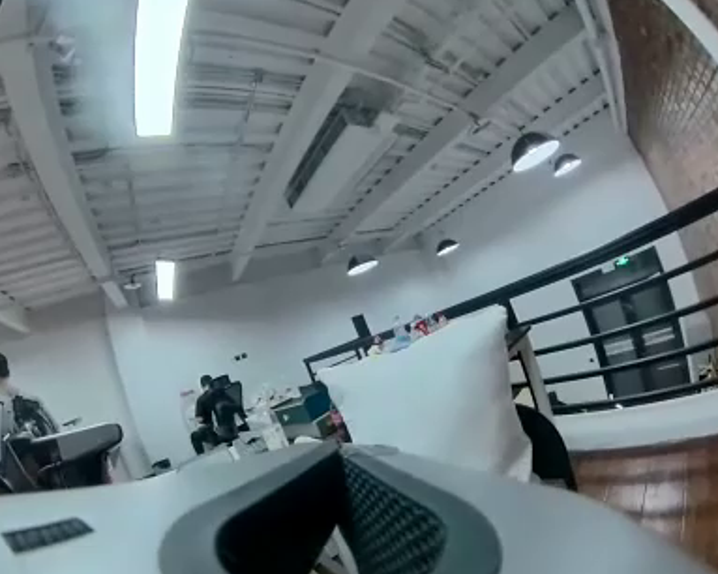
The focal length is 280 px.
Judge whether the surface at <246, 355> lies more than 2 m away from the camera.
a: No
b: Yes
b

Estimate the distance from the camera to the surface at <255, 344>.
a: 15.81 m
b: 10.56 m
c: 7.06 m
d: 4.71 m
d

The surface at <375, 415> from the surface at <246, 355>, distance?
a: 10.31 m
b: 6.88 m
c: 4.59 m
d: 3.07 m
c

